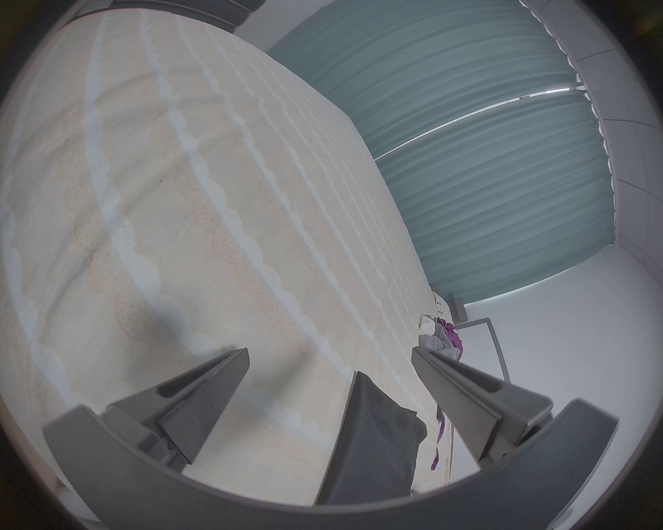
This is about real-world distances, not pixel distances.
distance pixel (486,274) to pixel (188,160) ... 209.6 centimetres
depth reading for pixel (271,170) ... 19.0 centimetres
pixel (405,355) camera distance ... 37.3 centimetres
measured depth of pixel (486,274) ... 140.4 centimetres
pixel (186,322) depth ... 8.5 centimetres
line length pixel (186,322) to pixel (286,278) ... 9.2 centimetres
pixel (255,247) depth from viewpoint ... 14.4 centimetres
